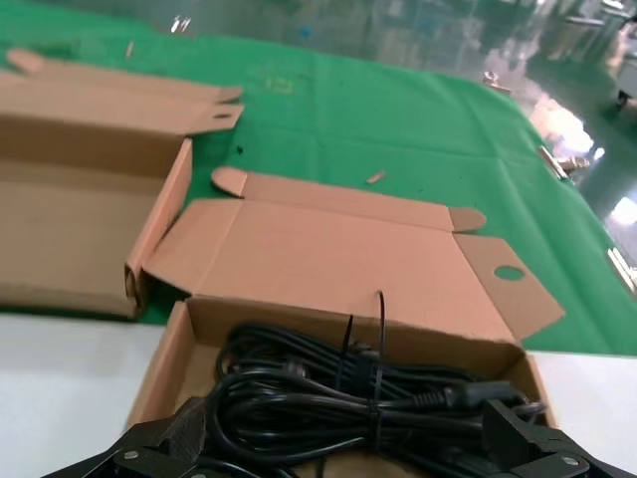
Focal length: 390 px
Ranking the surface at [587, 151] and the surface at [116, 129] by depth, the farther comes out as the surface at [587, 151].
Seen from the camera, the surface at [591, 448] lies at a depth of twenty-nine centimetres.
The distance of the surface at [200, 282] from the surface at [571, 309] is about thirty-six centimetres.
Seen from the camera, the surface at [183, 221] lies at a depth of thirty-five centimetres.
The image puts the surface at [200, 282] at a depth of twenty-seven centimetres.
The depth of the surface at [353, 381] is twenty-five centimetres.
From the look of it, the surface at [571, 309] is thirty-nine centimetres from the camera.
